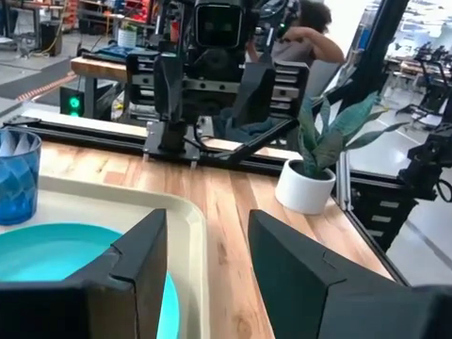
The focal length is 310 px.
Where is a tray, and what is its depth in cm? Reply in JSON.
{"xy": [75, 201], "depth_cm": 49.8}
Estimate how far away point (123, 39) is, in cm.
210.2
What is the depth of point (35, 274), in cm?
34.9
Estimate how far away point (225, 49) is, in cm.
30.0
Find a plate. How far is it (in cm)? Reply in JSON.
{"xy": [38, 253], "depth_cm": 37.1}
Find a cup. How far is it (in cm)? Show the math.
Position in the image: (7, 197)
Edge pixels: (3, 129), (3, 224)
Span in the image = 224 - 129 = 95 px
Physical span: about 13.3 cm
Depth = focal length * physical span / span in the image = 310 * 13.3 / 95 = 43.4 cm
